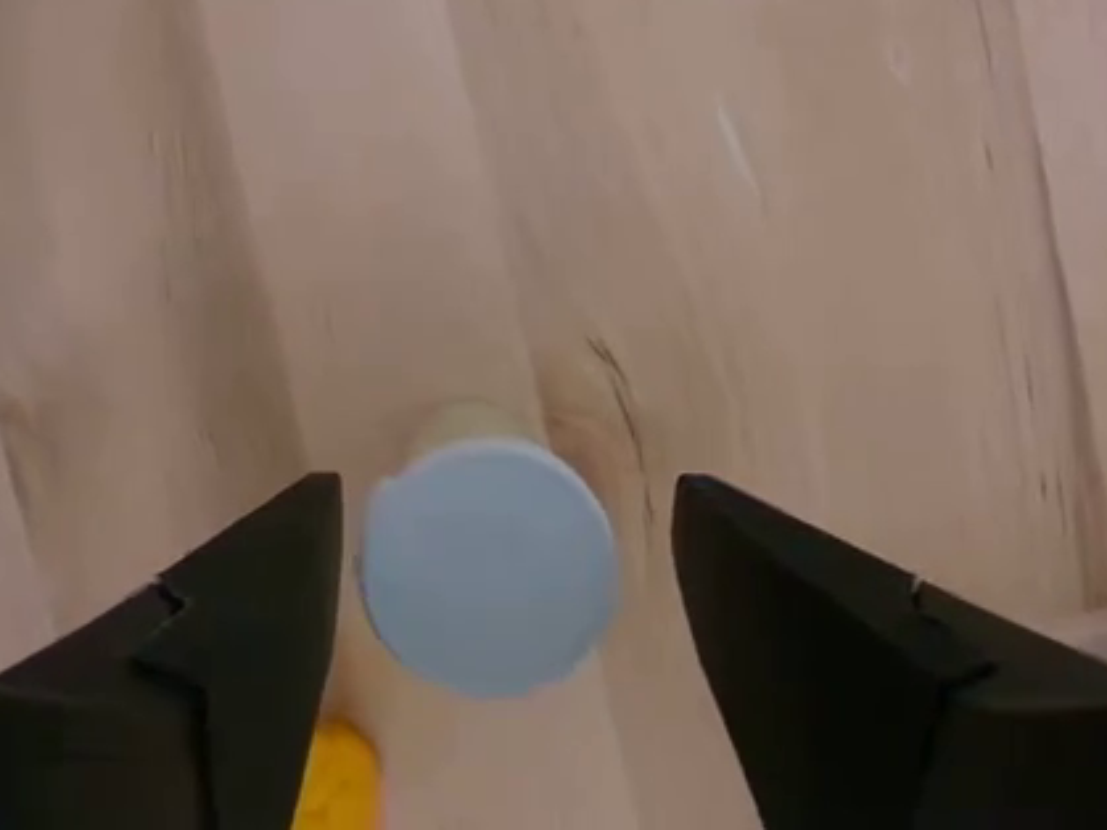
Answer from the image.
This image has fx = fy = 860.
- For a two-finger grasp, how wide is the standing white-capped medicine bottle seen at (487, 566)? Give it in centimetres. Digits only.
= 2.6
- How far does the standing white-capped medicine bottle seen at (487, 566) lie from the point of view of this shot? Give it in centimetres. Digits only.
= 8.5
